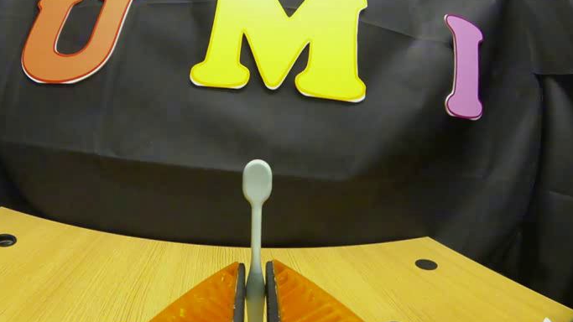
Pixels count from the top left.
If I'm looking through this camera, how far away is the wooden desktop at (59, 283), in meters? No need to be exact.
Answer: 0.23 m
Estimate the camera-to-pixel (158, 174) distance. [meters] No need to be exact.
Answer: 0.42 m
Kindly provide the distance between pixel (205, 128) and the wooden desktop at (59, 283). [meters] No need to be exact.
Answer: 0.37 m
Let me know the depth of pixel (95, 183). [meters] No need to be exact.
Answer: 0.39 m
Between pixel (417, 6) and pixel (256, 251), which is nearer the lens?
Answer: Pixel (256, 251)
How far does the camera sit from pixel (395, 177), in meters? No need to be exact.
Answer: 0.54 m
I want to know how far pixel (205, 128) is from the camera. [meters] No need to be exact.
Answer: 0.44 m
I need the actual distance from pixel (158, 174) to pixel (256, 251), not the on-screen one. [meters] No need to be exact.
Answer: 0.34 m
